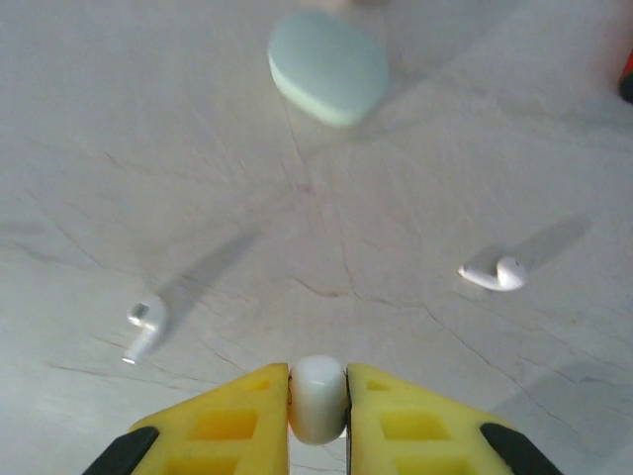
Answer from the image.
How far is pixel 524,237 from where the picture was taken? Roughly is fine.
0.20 meters
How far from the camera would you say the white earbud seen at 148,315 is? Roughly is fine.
0.18 meters
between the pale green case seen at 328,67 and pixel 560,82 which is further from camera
Pixel 560,82
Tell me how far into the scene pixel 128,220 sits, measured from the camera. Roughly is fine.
0.19 meters
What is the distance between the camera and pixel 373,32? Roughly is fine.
0.21 meters
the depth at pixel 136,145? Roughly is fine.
0.19 meters
